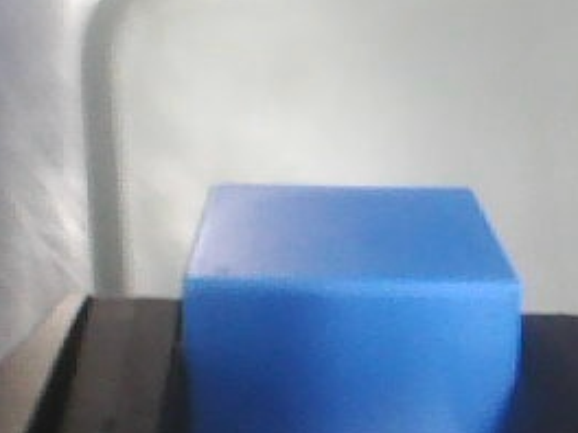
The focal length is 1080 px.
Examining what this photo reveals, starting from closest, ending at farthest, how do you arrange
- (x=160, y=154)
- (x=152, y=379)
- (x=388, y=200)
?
(x=152, y=379)
(x=388, y=200)
(x=160, y=154)

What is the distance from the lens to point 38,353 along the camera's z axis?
0.109 metres

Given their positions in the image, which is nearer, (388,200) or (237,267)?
(237,267)

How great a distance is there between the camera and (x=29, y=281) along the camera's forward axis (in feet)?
0.903

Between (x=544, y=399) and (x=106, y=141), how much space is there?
188 mm

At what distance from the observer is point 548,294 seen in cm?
28.9

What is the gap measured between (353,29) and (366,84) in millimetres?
15

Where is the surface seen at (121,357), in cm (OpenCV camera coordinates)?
(-1.6, 1.4, 10.8)

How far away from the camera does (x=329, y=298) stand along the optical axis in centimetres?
10.9

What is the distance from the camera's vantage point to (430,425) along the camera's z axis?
0.371 ft

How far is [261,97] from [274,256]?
0.167 meters

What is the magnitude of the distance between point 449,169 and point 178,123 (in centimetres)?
7.3

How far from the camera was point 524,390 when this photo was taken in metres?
0.109

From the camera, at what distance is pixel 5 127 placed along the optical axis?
0.277 meters

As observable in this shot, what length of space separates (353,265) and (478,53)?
18.9 centimetres

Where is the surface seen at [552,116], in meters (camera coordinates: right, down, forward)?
(0.072, -0.027, 0.292)

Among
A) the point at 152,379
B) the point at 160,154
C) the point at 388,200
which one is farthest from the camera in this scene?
the point at 160,154

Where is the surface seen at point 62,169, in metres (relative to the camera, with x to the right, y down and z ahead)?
(-0.057, -0.012, 0.277)

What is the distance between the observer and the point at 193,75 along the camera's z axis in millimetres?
278

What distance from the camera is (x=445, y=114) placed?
287mm

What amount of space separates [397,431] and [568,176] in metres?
0.192

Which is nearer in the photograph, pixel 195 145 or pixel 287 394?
pixel 287 394

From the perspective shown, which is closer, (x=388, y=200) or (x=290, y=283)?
(x=290, y=283)
